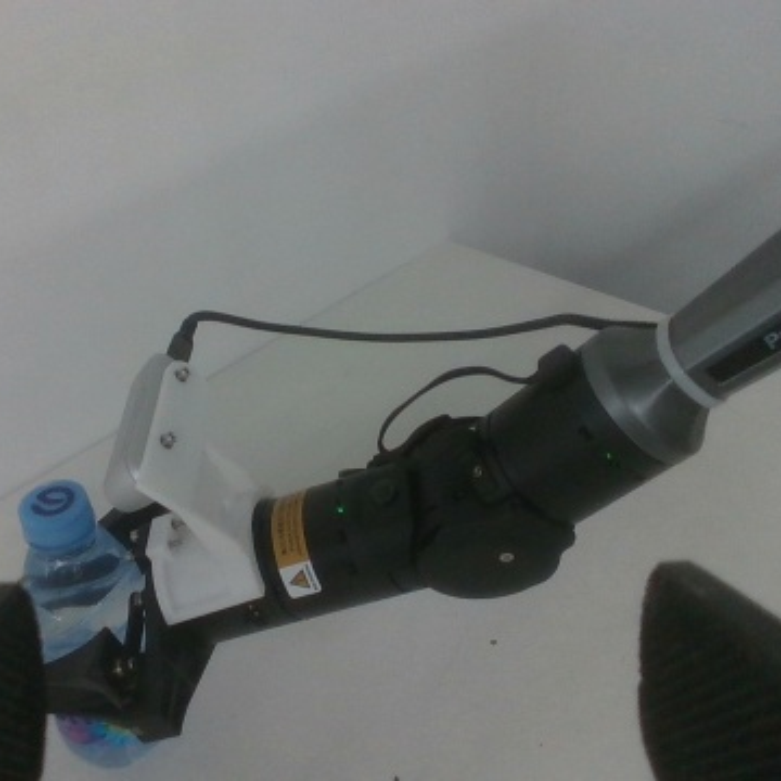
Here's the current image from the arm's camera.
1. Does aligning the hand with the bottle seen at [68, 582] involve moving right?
no
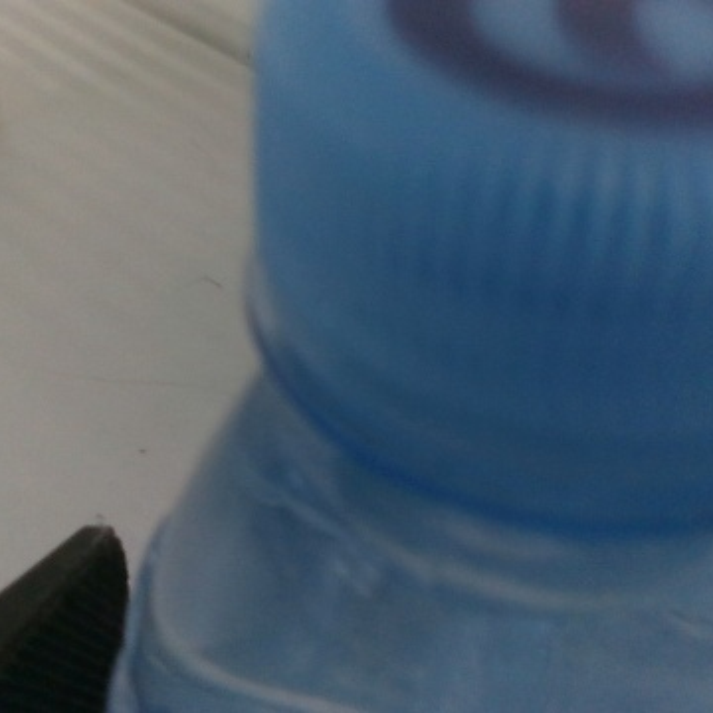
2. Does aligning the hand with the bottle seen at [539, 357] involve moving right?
yes
